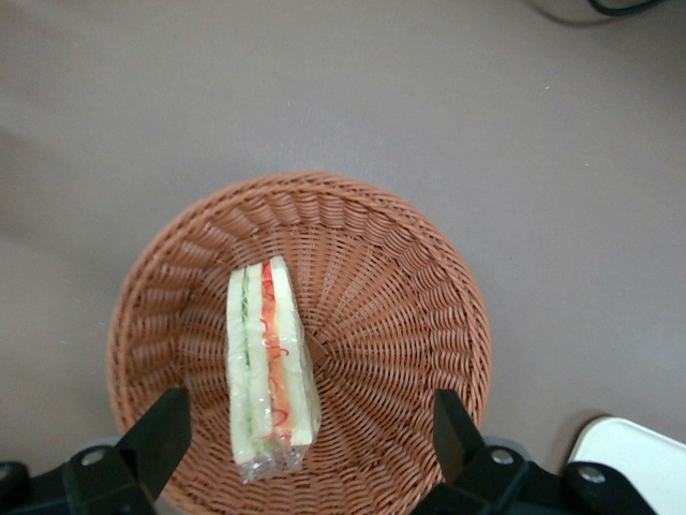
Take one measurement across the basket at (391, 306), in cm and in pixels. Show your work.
Physical size ≈ 28.8 cm
Edge pixels: (109, 343), (489, 343)
Size in the image = 489 − 109 = 380 px
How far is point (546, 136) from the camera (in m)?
0.376
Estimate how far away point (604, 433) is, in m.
0.387
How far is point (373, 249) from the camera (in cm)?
35.8
